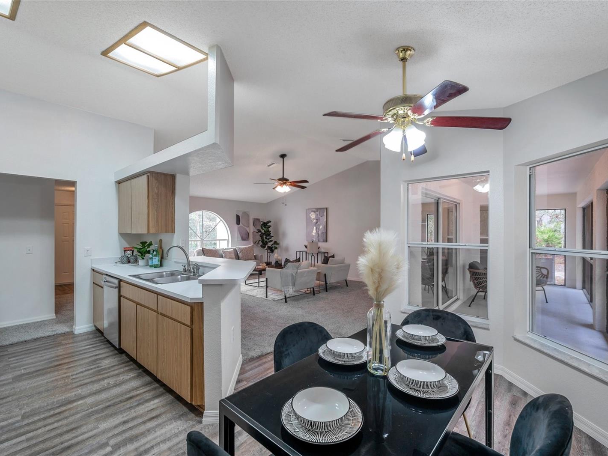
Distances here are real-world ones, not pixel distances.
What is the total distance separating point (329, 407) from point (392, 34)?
205 cm

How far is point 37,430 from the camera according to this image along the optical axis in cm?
189

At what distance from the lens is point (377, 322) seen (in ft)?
4.02

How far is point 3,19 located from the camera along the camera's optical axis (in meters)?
2.08

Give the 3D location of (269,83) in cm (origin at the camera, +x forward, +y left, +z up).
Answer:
(271, 33, 137)

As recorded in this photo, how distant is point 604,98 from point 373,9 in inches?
65.6

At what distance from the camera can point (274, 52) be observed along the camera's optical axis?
2146 millimetres

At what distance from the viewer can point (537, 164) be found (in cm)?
242

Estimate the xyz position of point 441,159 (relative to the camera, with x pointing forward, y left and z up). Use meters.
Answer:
(2.95, -1.44, 0.71)

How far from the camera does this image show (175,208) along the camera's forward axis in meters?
3.75

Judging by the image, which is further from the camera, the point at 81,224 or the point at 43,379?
the point at 81,224

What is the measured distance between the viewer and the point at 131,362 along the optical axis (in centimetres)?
282

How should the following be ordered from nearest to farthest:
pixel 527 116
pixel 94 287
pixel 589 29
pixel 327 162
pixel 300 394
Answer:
pixel 300 394
pixel 589 29
pixel 527 116
pixel 94 287
pixel 327 162

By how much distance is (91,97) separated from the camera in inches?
129

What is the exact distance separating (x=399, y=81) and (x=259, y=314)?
3.80 metres

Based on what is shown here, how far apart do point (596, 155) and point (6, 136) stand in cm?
550

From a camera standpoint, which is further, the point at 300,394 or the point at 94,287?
the point at 94,287

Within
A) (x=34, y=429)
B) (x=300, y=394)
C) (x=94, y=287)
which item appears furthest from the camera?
(x=94, y=287)

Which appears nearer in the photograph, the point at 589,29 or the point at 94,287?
the point at 589,29

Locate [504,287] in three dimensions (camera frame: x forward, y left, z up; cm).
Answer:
(261, -186, -55)

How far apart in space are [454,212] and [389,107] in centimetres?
175

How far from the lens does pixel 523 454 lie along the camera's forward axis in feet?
3.42

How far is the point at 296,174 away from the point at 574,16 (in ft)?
22.6
